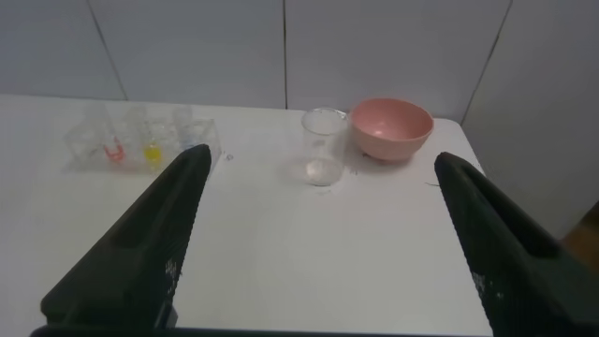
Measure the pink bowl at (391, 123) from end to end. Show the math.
Physical size ≈ 14.6 cm
Edges: (352, 129), (431, 129)
Size in the image = 431 - 352 = 79 px
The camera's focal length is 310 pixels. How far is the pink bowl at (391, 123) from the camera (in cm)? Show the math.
Distance = focal length · physical size / size in the image = 310 · 14.6 / 79 = 57.3 cm
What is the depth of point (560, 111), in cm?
63.4
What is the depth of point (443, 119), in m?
0.678
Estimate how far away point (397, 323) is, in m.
0.345
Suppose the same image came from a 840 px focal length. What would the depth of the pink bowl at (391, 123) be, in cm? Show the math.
Distance = focal length · physical size / size in the image = 840 · 14.6 / 79 = 155.2 cm
